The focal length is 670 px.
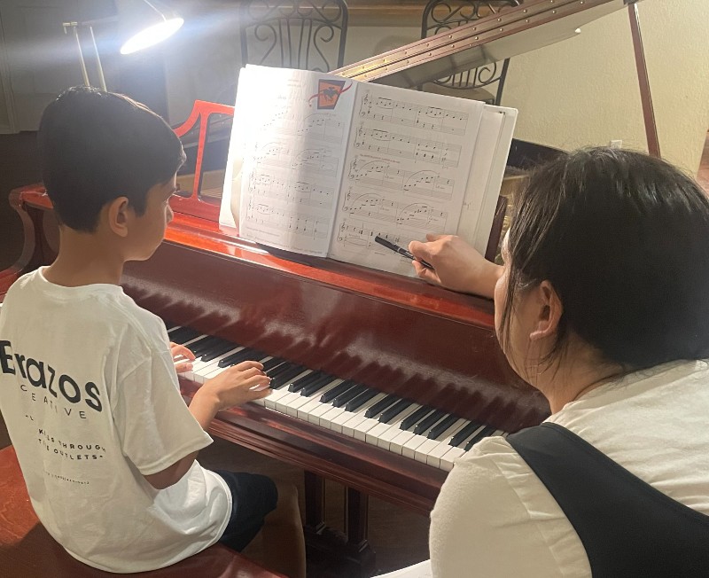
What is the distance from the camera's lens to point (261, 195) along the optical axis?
5.36 feet

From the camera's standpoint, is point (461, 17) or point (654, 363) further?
point (461, 17)

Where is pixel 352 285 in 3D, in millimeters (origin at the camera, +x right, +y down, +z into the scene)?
(-5, -7, 1467)

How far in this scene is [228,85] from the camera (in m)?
5.21

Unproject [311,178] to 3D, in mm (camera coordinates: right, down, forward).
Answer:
(-101, -260, 1567)

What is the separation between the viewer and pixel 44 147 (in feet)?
3.85

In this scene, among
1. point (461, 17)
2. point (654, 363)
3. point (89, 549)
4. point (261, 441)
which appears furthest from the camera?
point (461, 17)

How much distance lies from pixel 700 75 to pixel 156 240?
404 centimetres

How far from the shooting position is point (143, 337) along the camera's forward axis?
3.73 ft

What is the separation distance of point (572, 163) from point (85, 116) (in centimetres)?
81

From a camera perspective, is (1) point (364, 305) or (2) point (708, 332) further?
(1) point (364, 305)

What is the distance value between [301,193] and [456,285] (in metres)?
0.43

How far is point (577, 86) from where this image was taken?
4434 millimetres

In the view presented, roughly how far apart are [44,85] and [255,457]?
19.3 feet

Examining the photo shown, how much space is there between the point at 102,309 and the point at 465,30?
3.63 ft

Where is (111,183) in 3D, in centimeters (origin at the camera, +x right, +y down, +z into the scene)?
(-42, -18, 116)

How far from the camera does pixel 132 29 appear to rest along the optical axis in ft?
15.1

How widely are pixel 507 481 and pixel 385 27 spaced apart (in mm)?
4764

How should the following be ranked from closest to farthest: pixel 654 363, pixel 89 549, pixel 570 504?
pixel 570 504
pixel 654 363
pixel 89 549

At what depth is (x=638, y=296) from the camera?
759mm

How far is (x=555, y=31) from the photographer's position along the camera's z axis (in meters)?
1.91

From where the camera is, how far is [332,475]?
1.43 m

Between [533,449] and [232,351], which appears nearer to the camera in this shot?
[533,449]
